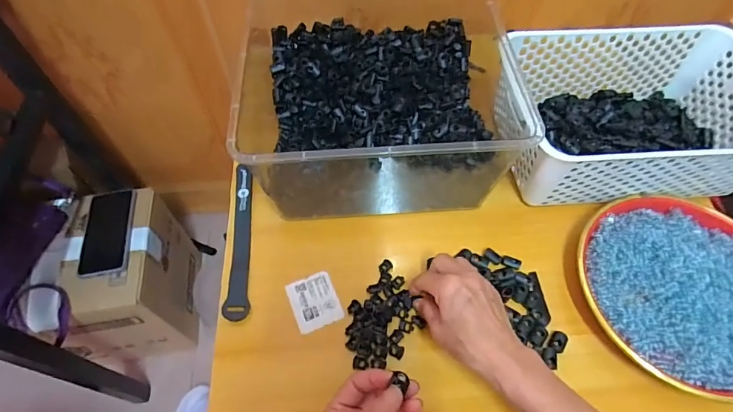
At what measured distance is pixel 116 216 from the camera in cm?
75.6

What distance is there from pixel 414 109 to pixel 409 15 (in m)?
0.230

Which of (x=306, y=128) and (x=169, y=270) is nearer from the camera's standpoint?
(x=306, y=128)

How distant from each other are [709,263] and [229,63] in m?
0.717

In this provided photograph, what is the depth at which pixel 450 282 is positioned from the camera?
1.231ft

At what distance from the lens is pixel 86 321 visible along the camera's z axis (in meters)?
0.685

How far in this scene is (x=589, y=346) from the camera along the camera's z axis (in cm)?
44.7

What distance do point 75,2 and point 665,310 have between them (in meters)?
0.855

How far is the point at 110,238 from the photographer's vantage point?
736 mm

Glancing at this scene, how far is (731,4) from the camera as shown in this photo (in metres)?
0.718

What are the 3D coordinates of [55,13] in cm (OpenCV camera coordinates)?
(-45.5, -28.1, 61.6)

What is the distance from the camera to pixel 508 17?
0.681m

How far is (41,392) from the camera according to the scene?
890 mm

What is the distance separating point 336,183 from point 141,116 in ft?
1.765

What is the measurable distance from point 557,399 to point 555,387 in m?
0.010

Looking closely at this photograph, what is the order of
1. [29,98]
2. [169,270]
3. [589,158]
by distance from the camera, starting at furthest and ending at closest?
[169,270] > [29,98] > [589,158]

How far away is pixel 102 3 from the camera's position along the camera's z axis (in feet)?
2.043

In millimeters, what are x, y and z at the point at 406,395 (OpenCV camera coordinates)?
(31, 149, 331)

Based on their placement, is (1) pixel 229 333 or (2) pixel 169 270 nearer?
(1) pixel 229 333

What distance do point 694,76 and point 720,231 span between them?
9.19 inches

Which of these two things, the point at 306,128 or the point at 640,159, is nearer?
the point at 640,159

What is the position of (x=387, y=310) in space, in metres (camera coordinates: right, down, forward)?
(0.022, 0.110, 0.442)

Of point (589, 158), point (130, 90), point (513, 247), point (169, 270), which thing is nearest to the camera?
point (589, 158)
